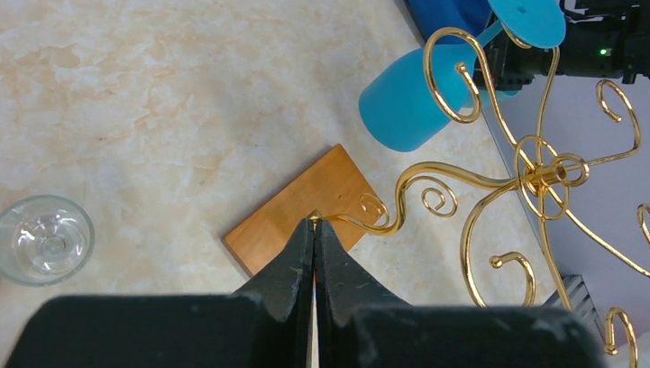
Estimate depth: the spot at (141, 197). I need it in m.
0.426 m

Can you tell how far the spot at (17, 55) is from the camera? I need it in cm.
39.2 cm

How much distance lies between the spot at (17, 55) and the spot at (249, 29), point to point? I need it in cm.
27.3 cm

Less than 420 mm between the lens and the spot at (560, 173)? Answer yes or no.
yes

